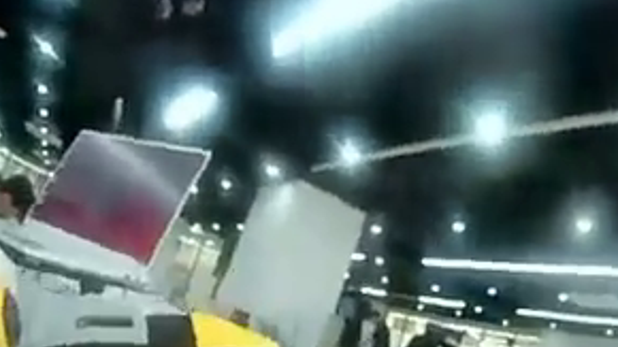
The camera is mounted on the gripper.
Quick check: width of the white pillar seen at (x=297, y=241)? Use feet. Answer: Looks like 3.9 feet.
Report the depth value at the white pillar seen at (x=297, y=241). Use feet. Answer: Roughly 15.8 feet.
